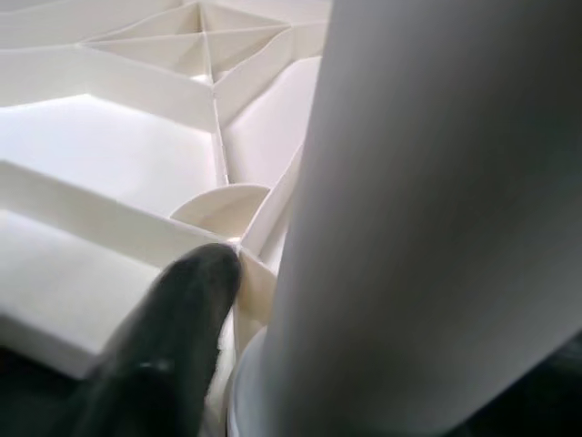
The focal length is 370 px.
Query: Please give distance of pixel <485, 22> from pixel <534, 135>. Use millimetres.
Result: 10 millimeters
Query: How far is pixel <448, 38> to pixel <546, 100>? Use millimetres.
Result: 9 millimeters
Query: i need the depth for pixel <485, 22>
Use millimetres.
Result: 27 millimeters
Query: Depth to pixel <451, 147>, please. Use millimetres.
Result: 33 millimeters
